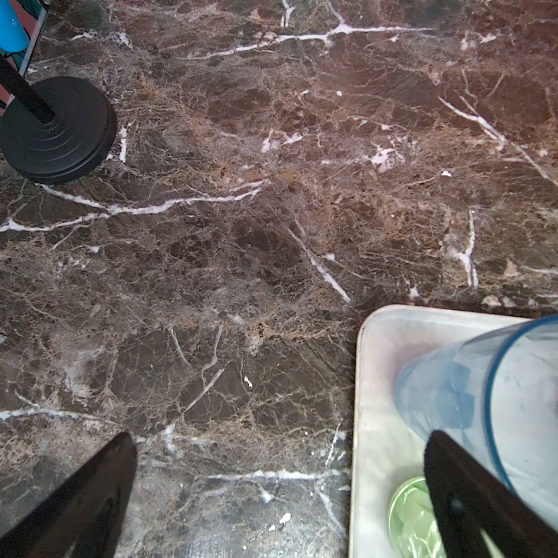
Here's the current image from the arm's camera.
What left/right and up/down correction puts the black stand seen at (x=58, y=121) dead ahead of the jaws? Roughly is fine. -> Left by 21 cm, then up by 7 cm
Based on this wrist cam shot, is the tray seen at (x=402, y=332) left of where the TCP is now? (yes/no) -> No
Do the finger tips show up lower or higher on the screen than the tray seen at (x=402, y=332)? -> Lower
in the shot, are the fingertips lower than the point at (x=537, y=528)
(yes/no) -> No
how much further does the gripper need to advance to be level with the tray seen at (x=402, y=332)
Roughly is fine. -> About 15 cm
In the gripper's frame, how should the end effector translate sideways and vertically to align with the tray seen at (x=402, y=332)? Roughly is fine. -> Right by 11 cm, then down by 7 cm
